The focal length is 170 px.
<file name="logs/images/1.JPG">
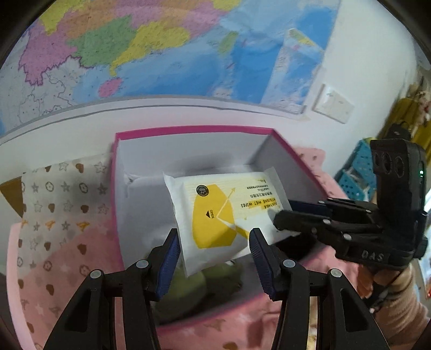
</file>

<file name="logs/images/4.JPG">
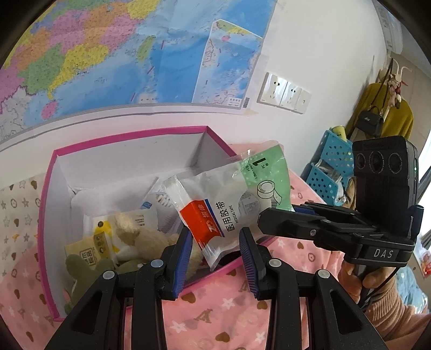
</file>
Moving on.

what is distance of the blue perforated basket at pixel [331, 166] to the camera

~29.1 in.

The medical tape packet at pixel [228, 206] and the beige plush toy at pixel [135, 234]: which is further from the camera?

The beige plush toy.

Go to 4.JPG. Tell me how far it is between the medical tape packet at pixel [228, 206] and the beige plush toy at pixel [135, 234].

~4.8 in.

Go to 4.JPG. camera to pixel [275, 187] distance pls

~4.9 in.

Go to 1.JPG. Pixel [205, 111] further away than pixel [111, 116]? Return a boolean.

True

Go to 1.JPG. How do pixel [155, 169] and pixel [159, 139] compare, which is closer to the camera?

Pixel [159, 139].

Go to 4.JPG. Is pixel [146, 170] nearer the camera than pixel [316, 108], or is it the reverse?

Pixel [146, 170].

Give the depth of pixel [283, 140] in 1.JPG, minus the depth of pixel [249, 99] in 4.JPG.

-2.3 in.

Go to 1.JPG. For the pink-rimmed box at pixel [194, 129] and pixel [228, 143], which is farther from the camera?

Pixel [228, 143].

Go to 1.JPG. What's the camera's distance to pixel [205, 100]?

~9.9 in.

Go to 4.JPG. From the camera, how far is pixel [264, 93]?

~14.0 in.

